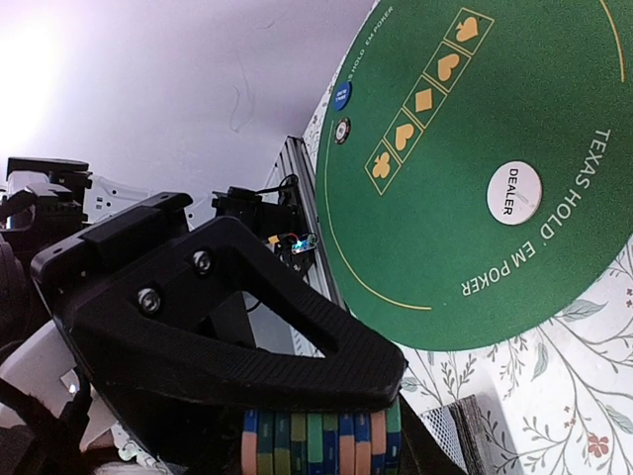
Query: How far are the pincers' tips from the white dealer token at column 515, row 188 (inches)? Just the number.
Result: 8.1
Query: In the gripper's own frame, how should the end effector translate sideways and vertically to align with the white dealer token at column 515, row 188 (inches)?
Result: 5.6 right, 1.0 up
